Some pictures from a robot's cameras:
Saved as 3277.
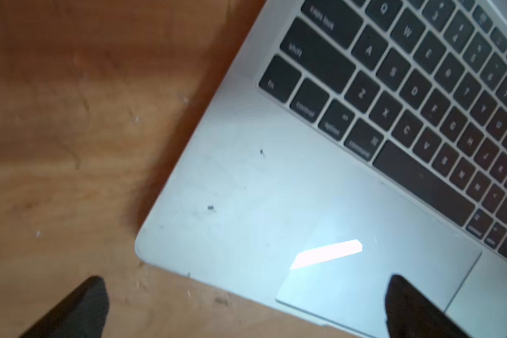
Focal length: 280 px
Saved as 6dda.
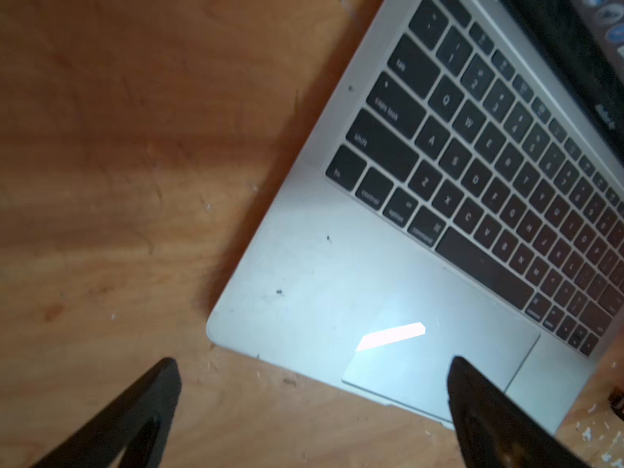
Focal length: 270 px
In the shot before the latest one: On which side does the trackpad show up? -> right
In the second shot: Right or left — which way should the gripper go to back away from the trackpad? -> left
